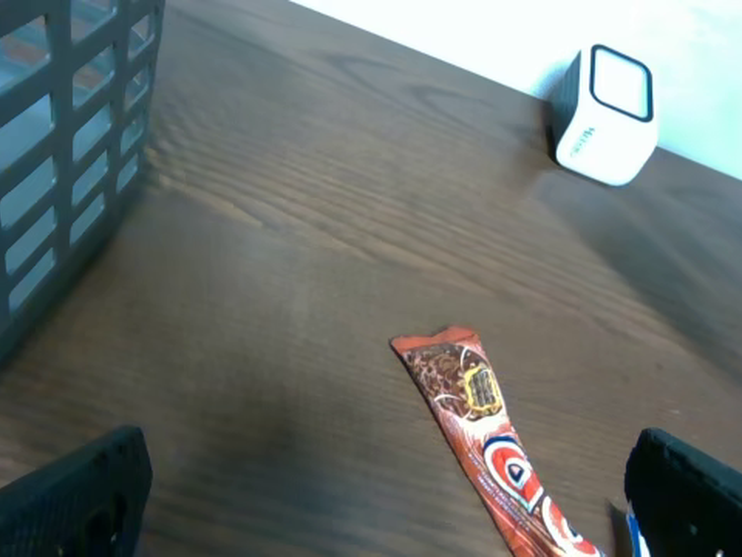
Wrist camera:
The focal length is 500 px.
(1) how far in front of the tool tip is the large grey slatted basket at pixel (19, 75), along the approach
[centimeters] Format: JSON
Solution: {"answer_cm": 7.1}
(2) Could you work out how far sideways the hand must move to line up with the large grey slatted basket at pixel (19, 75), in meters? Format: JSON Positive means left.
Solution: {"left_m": 0.096}
